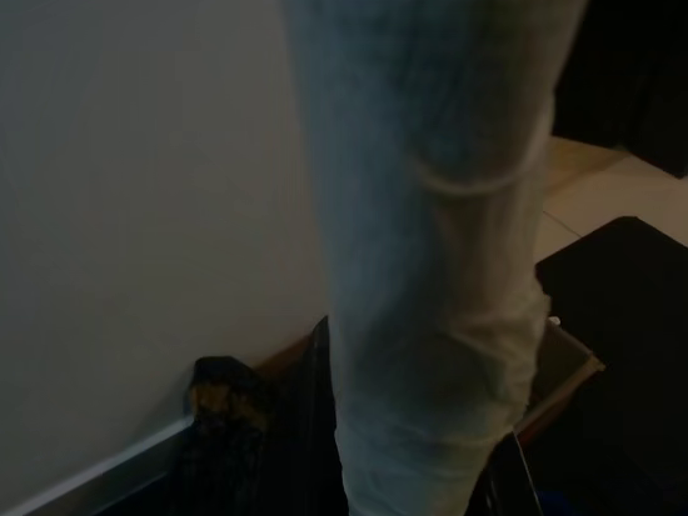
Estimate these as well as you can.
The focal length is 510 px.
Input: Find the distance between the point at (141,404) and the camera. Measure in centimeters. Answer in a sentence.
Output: Measured from the camera, the point at (141,404) is 62.3 cm away.
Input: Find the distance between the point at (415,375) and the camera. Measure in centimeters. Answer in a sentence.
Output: Measured from the camera, the point at (415,375) is 5.6 cm away.
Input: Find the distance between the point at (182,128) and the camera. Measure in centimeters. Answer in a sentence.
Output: Measured from the camera, the point at (182,128) is 45.4 cm away.
